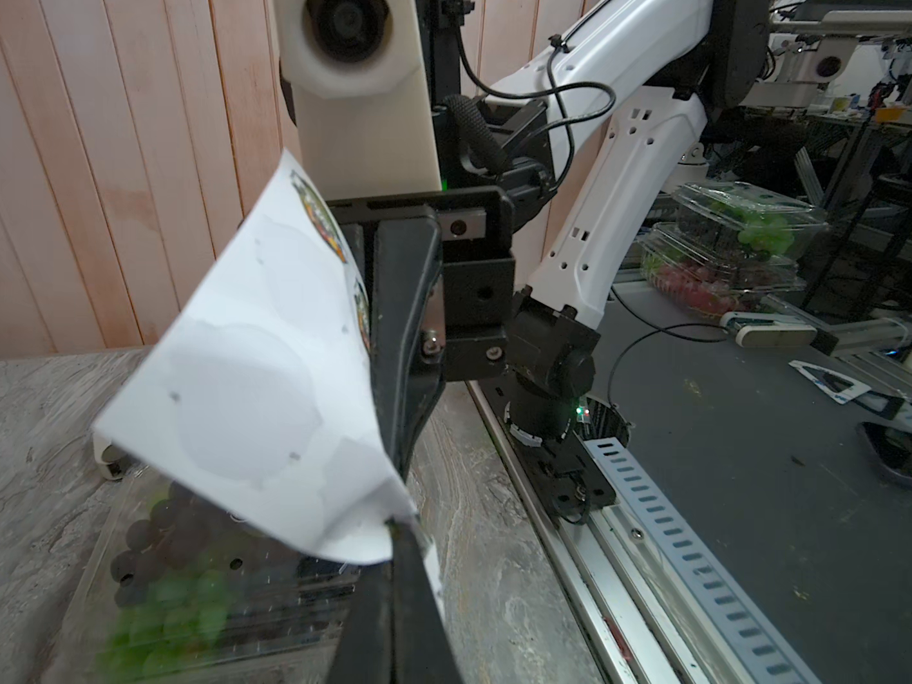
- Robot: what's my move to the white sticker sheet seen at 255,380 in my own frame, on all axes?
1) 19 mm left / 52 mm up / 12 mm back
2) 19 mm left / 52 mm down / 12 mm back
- 1
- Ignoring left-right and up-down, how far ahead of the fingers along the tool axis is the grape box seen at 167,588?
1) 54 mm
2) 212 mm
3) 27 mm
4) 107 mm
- 4
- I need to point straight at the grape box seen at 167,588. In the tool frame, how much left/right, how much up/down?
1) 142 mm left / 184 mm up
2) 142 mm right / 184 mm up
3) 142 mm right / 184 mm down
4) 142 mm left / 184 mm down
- 4
